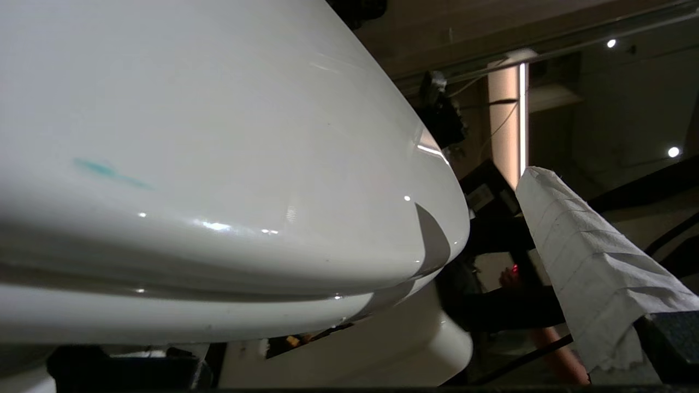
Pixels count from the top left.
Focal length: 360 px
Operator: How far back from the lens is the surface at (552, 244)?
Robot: 10.8 centimetres
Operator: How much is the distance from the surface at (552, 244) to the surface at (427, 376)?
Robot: 21.4 centimetres
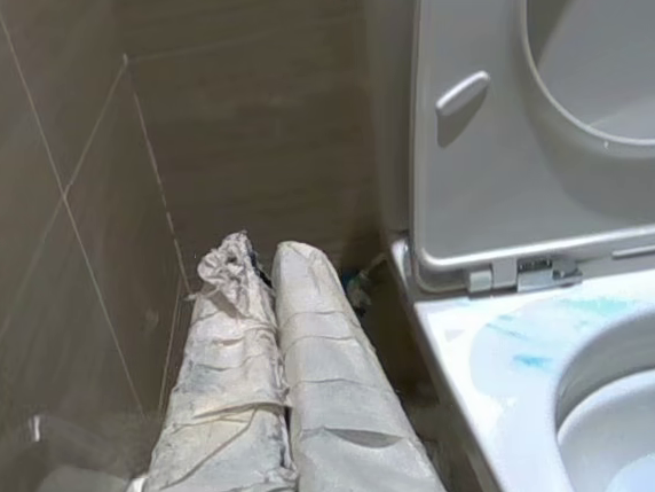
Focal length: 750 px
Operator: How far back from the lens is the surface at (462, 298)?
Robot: 69.1 centimetres
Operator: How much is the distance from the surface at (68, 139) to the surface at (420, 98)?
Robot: 30.6 centimetres
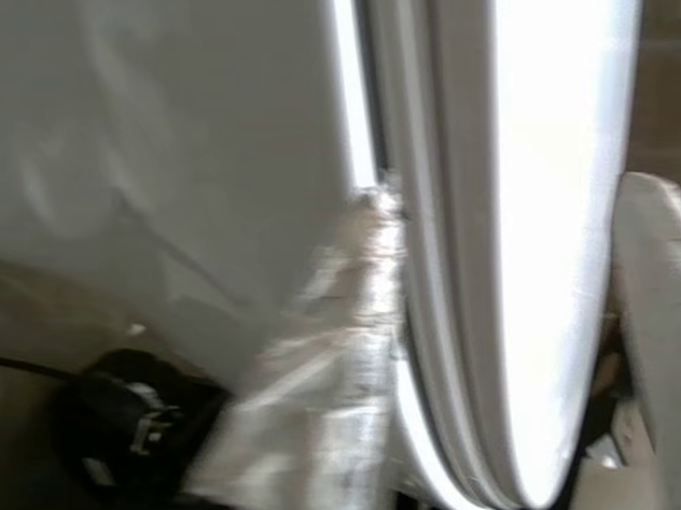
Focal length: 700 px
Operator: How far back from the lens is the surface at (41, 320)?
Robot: 62.5 centimetres
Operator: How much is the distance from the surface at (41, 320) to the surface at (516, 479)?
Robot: 46.6 centimetres
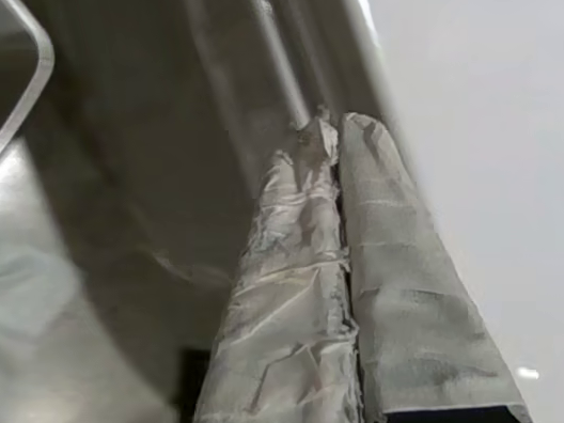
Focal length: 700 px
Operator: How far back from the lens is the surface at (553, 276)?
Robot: 25.1 centimetres
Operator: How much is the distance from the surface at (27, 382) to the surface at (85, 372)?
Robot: 5.2 centimetres
